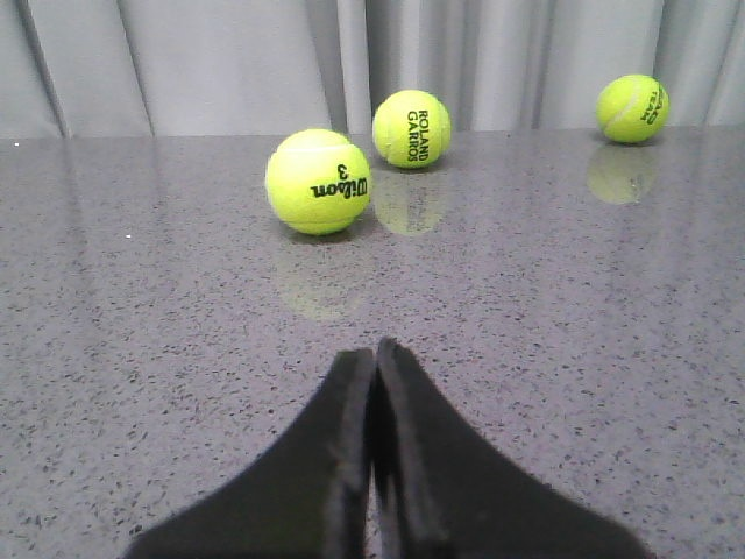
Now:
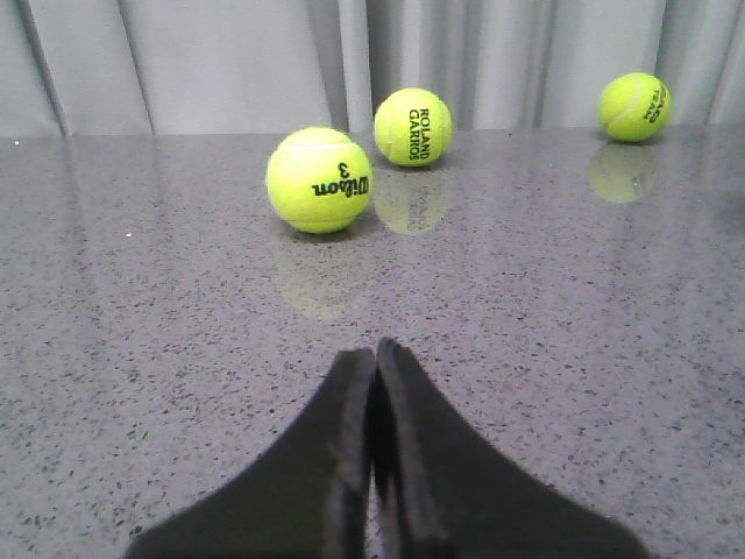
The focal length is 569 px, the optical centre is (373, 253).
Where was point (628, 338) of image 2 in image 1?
[624, 338]
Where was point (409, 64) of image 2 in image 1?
[408, 66]
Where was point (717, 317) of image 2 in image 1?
[713, 317]
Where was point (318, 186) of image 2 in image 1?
[317, 188]
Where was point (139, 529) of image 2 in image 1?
[139, 528]
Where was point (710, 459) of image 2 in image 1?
[706, 458]
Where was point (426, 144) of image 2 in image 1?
[425, 146]
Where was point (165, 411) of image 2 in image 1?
[165, 412]
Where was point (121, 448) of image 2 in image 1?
[121, 449]
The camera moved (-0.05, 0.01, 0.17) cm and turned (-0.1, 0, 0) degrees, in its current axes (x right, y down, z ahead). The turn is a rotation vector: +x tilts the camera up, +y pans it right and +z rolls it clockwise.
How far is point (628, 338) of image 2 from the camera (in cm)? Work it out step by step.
Same point in image 1: (624, 338)
Lens distortion: small
Corrected for the turn = (624, 338) rotated by (0.1, 0, 0) degrees = (624, 337)
Shift in x = 624 - 628 = -4 px, too small to triangulate
Estimated depth ≈ 26.7 cm
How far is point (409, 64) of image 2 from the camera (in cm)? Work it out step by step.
Same point in image 1: (408, 66)
Lens distortion: small
Corrected for the turn = (408, 66) rotated by (0.1, 0, 0) degrees = (408, 65)
Shift in x = 408 - 409 = -1 px, too small to triangulate
Estimated depth ≈ 61.8 cm
